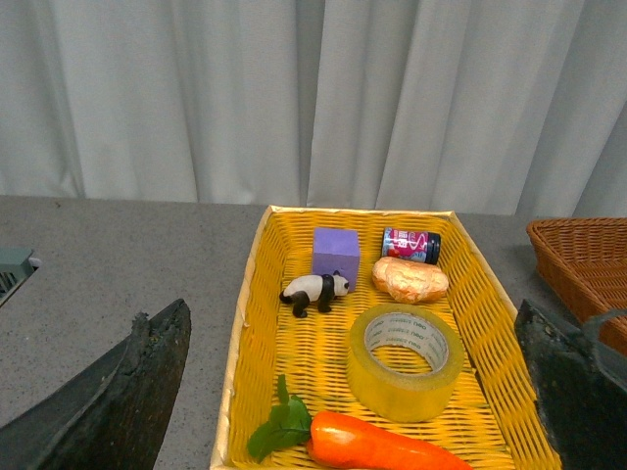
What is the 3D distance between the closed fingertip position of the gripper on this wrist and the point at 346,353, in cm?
35.4

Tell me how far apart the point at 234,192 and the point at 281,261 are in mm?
215

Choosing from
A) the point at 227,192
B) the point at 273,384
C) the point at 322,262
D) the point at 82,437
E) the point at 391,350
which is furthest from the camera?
the point at 227,192

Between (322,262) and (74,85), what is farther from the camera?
(74,85)

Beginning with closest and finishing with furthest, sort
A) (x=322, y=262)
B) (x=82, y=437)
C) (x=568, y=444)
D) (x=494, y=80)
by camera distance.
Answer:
(x=82, y=437) → (x=568, y=444) → (x=322, y=262) → (x=494, y=80)

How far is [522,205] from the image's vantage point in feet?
2.451

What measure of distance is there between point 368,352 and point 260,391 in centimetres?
10.9

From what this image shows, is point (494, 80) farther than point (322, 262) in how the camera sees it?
Yes

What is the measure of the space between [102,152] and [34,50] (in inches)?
6.73

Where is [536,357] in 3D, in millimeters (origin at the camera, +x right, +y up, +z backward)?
(52, -27, -90)

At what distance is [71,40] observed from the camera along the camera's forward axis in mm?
572

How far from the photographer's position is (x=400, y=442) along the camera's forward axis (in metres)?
0.329

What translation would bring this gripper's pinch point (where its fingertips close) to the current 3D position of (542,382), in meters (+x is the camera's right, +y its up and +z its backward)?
(0.042, -0.014, 0.014)

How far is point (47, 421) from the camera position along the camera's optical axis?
61 mm

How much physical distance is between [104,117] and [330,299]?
1.576ft

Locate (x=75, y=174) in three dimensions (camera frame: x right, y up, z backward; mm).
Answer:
(-433, 121, -708)

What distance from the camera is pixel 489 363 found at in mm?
412

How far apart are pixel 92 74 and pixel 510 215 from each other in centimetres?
76.0

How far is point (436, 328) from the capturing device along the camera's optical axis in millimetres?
403

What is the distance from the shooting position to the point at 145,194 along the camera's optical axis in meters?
0.710

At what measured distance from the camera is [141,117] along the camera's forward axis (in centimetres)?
63.1

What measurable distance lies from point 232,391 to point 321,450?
0.292 feet

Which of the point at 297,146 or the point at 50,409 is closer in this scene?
the point at 50,409

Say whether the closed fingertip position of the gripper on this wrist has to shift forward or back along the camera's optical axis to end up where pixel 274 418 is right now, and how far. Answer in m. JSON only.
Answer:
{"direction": "forward", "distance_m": 0.221}

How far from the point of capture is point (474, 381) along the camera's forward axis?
0.415 meters

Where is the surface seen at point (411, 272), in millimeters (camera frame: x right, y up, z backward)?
(121, -39, -480)

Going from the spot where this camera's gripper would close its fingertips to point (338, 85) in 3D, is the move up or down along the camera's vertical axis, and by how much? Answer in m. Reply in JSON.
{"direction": "up", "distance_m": 0.252}
